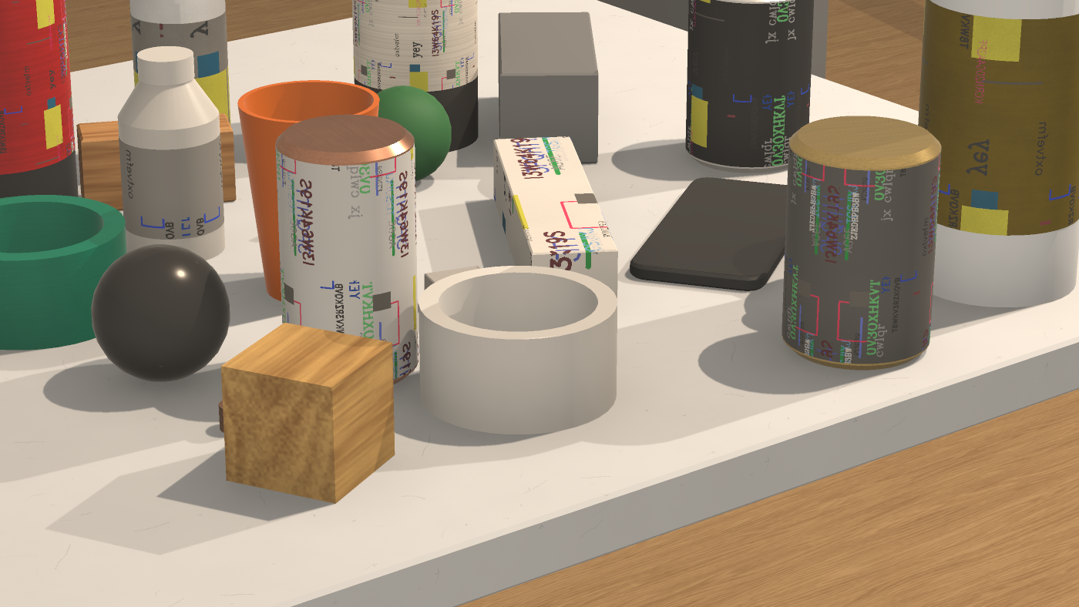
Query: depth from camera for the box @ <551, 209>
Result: About 1.42 m
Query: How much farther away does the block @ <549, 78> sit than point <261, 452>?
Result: About 0.40 m
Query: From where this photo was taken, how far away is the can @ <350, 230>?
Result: About 1.25 m
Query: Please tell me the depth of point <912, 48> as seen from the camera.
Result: About 4.22 m
